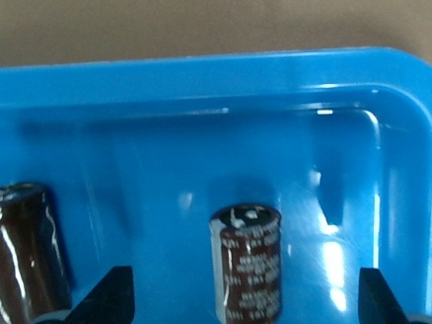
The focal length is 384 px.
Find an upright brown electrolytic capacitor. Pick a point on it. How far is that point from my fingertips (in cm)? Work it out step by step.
Where the fingertips would meet: at (246, 288), depth ~ 16.4 cm
Upright brown electrolytic capacitor: at (248, 268), depth ~ 15.0 cm
Ahead = object depth - fingertip depth = 15.0 - 16.4 = -1.4 cm
Right of the fingertips ~ 0.2 cm
Down from the fingertips ~ -1.3 cm
Total distance = sqrt(ahead**2 + right**2 + down**2) = sqrt((-1.4)**2 + 0.2**2 + (-1.3)**2) = 1.9 cm
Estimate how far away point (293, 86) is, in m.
0.133
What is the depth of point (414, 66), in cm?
13.1
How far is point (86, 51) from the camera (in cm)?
16.2
